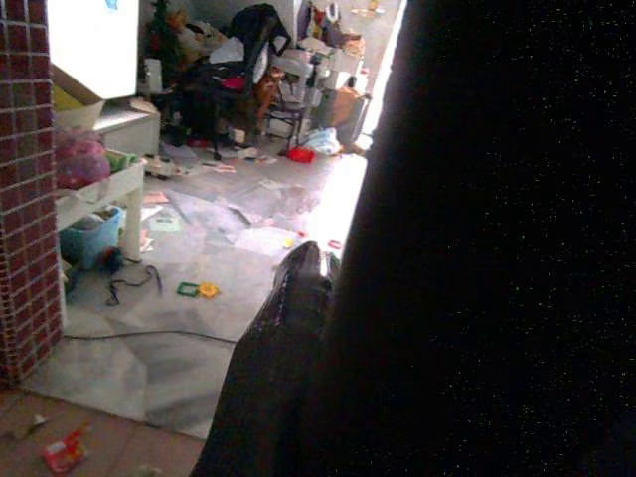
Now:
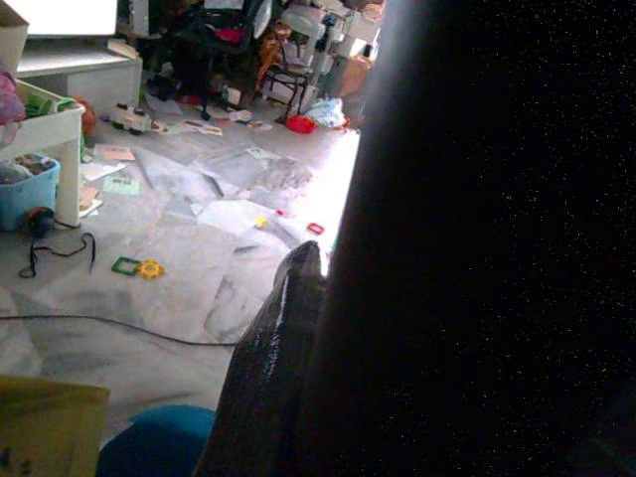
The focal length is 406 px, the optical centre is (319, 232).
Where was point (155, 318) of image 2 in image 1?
[222, 328]
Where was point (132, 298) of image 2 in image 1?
[200, 314]
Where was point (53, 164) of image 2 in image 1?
[116, 210]
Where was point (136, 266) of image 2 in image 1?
[196, 289]
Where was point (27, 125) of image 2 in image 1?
[113, 180]
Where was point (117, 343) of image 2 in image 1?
[198, 349]
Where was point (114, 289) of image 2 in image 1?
[184, 308]
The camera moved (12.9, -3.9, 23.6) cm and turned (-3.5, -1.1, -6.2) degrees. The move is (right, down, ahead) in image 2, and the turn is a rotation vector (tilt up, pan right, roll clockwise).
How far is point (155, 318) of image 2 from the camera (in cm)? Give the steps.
In image 1: (222, 328)
Lens distortion: small
Without the rotation = (222, 328) rotated by (3.5, 1.1, 6.2) degrees = (223, 291)
Parallax in x = 223 − 155 = 68 px
Pixels from centre = 223 − 319 = -96 px
Depth = (focal length × move right − pixels from centre × move ahead) / parallax = (406 × 12.9 − (-96) × 23.6) / 68 = (5237.4 − (-2265.6)) / 68 = 7503 / 68 = 110.3 cm
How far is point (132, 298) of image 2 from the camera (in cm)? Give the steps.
In image 1: (200, 314)
Lens distortion: small
Without the rotation = (200, 314) rotated by (3.5, 1.1, 6.2) degrees = (203, 275)
Parallax in x = 203 − 132 = 71 px
Pixels from centre = 203 − 319 = -116 px
Depth = (focal length × move right − pixels from centre × move ahead) / parallax = (406 × 12.9 − (-116) × 23.6) / 71 = (5237.4 − (-2737.6)) / 71 = 7975 / 71 = 112.3 cm
